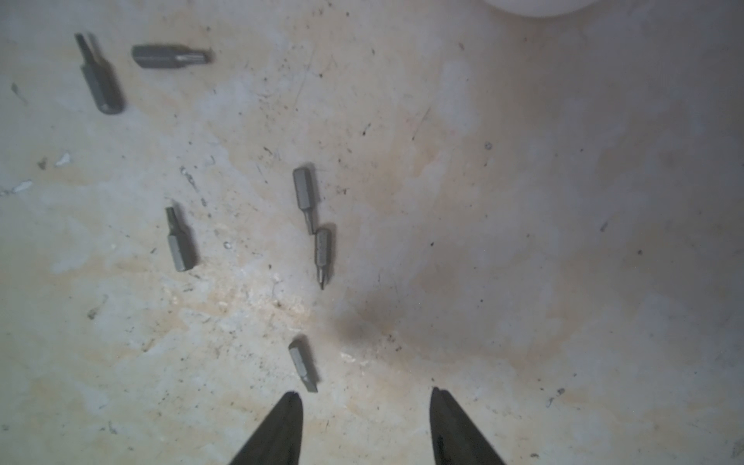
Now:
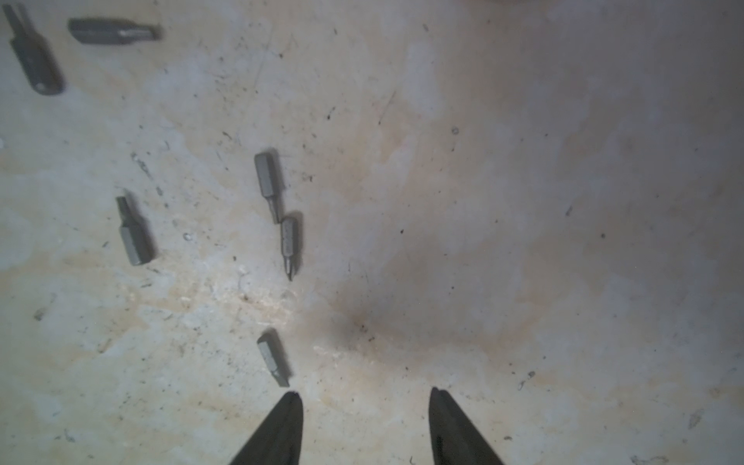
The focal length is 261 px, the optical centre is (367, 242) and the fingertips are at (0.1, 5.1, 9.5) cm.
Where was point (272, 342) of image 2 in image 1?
[302, 348]
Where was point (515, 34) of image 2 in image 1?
[551, 51]
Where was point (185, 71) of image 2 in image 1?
[232, 91]
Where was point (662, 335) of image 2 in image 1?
[703, 357]
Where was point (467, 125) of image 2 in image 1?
[500, 140]
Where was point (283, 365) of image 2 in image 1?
[312, 370]
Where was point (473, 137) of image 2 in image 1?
[506, 152]
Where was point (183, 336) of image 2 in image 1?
[219, 339]
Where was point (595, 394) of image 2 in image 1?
[628, 415]
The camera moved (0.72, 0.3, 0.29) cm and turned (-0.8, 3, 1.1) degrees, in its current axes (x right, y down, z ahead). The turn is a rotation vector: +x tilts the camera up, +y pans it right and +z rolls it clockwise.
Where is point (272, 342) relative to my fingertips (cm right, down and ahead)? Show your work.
In image 1: (302, 348)
Lens distortion: small
Without the rotation = (302, 348) rotated by (0.8, -3, -1.1) degrees = (290, 347)
Parallax in x = 290 - 272 = 18 px
Pixels from centre = 290 - 367 = -77 px
Depth = (focal length * move right - pixels from centre * move ahead) / parallax = (261 * 0.72 - (-77) * 0.29) / 18 = (187.92 - (-22.33)) / 18 = 210.25 / 18 = 11.7 cm
Right of the camera ~ -4.3 cm
Down from the camera ~ 4.2 cm
Offset = (right, down, depth) - fingertips = (-4.3, 4.2, 11.7) - (0.1, 5.1, 9.5) = (-4.4, -0.9, 2.2) cm
If I closed now, would that point be between the fingertips? no
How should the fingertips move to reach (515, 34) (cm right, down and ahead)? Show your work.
In image 1: (551, 51)
Lens distortion: small
Without the rotation = (551, 51) rotated by (0.8, -3, -1.1) degrees = (529, 49)
Parallax in y = 49 - 34 = 15 px
Pixels from centre = 49 - 242 = -193 px
Depth = (focal length * move down - pixels from centre * move ahead) / parallax = (261 * 0.3 - (-193) * 0.29) / 15 = (78.3 - (-55.97)) / 15 = 134.27 / 15 = 9.0 cm
Right of the camera ~ 5.1 cm
Down from the camera ~ -6.8 cm
Offset = (right, down, depth) - fingertips = (5.1, -6.8, 9.0) - (0.1, 5.1, 9.5) = (5.0, -11.9, -0.5) cm
If I closed now, would that point be between the fingertips? no
